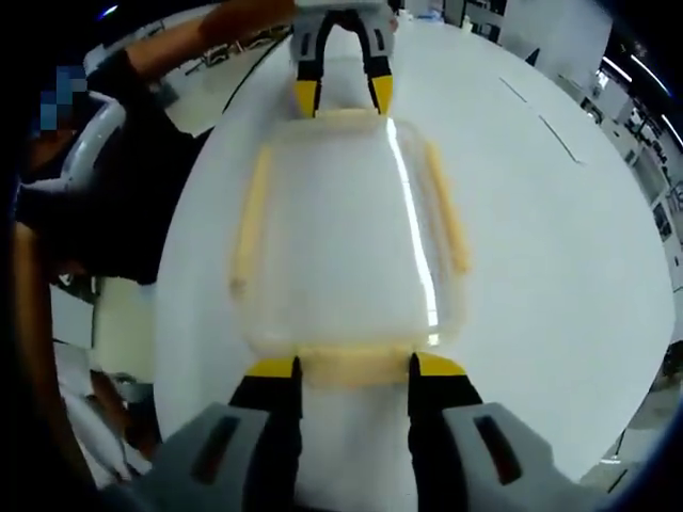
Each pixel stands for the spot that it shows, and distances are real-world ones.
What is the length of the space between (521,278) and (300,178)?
201mm

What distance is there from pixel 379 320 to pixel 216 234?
0.150m

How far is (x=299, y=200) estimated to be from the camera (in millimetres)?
173

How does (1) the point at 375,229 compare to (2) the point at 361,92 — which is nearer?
(1) the point at 375,229

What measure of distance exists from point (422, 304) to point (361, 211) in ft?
0.265

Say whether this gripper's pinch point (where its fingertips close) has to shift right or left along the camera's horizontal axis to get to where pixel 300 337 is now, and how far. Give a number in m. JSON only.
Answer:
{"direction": "left", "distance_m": 0.045}

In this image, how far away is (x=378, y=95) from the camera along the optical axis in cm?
17.2

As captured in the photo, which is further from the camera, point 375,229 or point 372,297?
point 375,229

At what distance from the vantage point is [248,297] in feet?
0.472

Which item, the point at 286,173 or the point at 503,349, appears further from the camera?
the point at 286,173

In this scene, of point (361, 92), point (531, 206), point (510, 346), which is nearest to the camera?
point (510, 346)

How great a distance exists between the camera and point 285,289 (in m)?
0.144

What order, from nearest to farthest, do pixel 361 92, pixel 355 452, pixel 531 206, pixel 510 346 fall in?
pixel 355 452, pixel 510 346, pixel 531 206, pixel 361 92

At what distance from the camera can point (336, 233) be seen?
15.9cm

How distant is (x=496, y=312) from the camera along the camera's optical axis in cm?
13.2

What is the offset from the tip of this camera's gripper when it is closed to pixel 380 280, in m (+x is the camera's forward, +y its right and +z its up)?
(0.018, 0.006, 0.042)

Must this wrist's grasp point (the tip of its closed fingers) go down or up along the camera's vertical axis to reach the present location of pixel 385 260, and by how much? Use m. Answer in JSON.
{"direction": "up", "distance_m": 0.054}

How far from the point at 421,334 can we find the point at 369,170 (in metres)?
0.137

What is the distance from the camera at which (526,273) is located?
14.2cm

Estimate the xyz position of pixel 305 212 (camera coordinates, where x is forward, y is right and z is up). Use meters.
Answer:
(0.167, -0.036, 0.035)

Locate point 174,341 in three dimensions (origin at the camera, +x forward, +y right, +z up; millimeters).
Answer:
(131, -146, -68)

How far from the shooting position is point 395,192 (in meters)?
0.175

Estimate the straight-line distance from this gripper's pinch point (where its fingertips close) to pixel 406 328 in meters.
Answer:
0.026

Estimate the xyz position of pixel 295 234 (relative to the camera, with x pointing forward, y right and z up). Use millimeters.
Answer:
(161, -43, 18)

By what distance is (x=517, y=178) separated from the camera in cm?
18.1

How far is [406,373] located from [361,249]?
0.087m

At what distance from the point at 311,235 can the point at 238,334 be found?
0.088 meters
